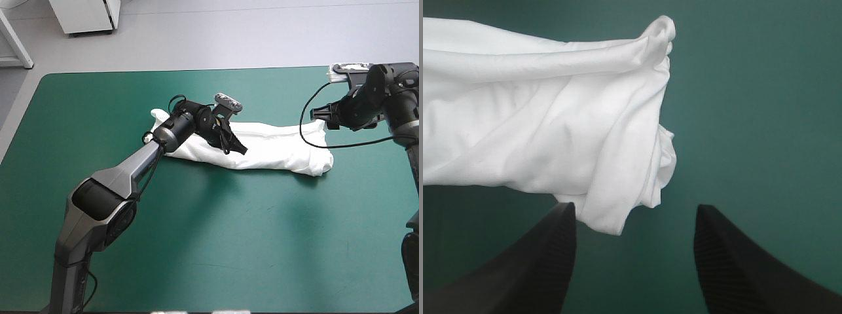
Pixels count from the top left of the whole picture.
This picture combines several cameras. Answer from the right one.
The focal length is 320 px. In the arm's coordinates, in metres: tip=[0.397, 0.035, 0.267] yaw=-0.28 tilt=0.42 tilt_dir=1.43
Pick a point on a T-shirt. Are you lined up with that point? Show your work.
T-shirt: pixel (567, 124)
Going straight down, the gripper lands at: (642, 193)
Offset right in the picture ≈ -0.058 m
Offset up in the picture ≈ 0.051 m
Picture right, in the arm's axes = (cos(yaw), sin(yaw)) = (cos(-0.28), sin(-0.28)) = (0.961, -0.276)
Picture up, in the arm's axes = (-sin(yaw), cos(yaw)) = (0.276, 0.961)
Move = offset right × picture right + offset up × picture up = -0.058 × (0.961, -0.276) + 0.051 × (0.276, 0.961) = (-0.042, 0.065) m
New position = tip + move = (0.397, 0.035) + (-0.042, 0.065) = (0.355, 0.100) m
Length of the move = √((-0.042)² + 0.065²) = 0.077 m
Lined up (within 0.02 m)? 0.077 ≥ 0.02, so no
